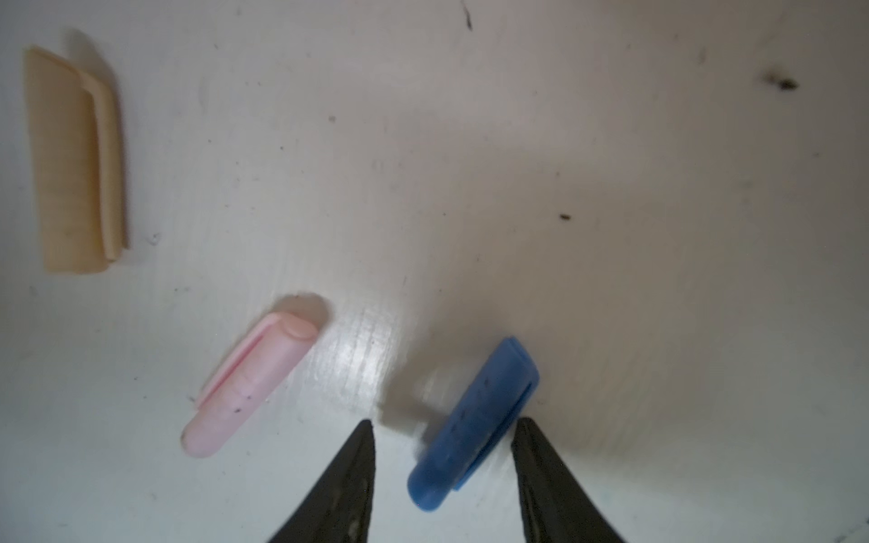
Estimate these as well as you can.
Question: How far does the TCP still need to travel forward to reach the level of the pale pink pen cap at (250, 386)? In centimetres, please.
Answer: 0.7

Question: Distance and direction, both horizontal and vertical, from the gripper's aim to the pale pink pen cap at (250, 386)? In centimetres, please. Positive means left and down.
Answer: 5.9, -1.4

Question: Determine how far the end effector tips are from the blue pen cap at (470, 423). In centimetres, please.
Answer: 1.0

